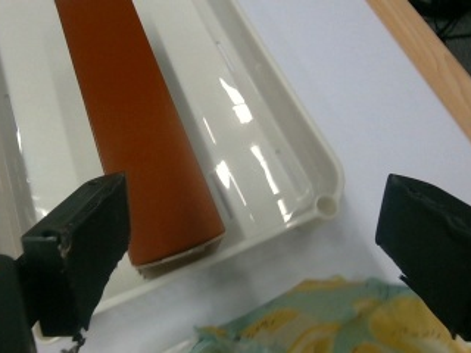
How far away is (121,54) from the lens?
191 mm

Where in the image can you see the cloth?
[308, 315]

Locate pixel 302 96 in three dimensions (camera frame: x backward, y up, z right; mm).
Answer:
(-276, 69, 57)

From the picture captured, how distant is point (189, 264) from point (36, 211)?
4.48 inches

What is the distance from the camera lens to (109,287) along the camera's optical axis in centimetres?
19.0

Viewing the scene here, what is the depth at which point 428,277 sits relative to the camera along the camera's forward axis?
7.7cm

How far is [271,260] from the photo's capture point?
0.708 ft

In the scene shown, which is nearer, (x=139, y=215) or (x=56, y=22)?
(x=139, y=215)

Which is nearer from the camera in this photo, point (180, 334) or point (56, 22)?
point (180, 334)

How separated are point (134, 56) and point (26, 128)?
4.01 inches

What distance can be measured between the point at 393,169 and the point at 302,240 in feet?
0.33

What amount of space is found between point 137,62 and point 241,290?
15.6 centimetres

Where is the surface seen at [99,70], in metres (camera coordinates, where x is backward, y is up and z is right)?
(-0.185, 0.063, -0.080)

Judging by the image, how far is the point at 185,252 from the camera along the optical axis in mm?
154

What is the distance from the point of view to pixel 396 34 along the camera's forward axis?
34.7 cm

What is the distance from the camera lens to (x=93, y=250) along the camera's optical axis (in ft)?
0.24

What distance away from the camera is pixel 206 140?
0.791 feet

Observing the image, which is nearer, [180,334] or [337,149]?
[180,334]
